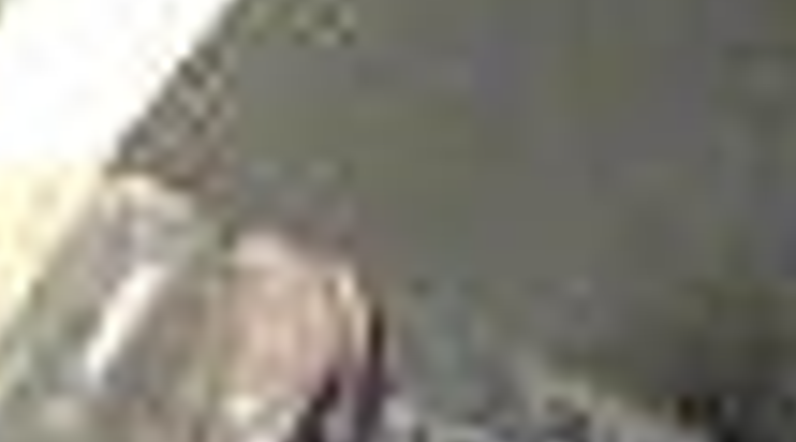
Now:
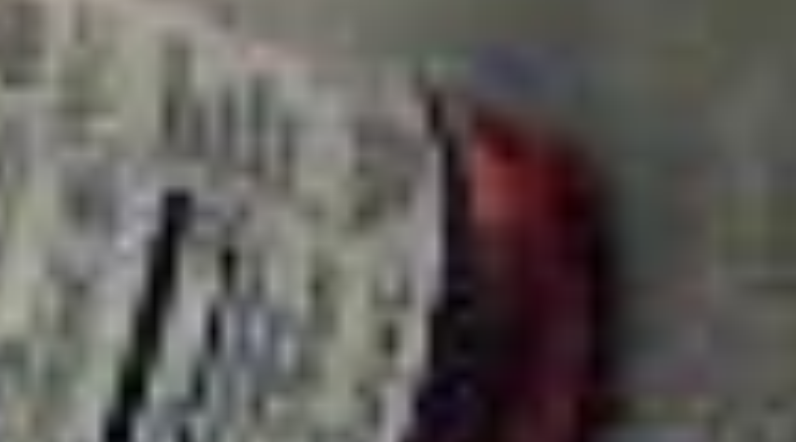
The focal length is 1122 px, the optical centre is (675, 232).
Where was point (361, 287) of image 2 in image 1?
out of view
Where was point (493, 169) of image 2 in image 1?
out of view
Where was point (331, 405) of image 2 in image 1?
out of view
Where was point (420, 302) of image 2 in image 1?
out of view
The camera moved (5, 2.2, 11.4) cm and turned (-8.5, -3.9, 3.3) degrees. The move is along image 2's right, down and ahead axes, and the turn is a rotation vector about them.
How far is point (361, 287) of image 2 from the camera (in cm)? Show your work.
Same point in image 1: out of view, so can't triangulate
Depth by eye ≈ 9.6 cm
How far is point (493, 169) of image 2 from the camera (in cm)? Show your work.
Same point in image 1: out of view, so can't triangulate
Depth by eye ≈ 11.8 cm
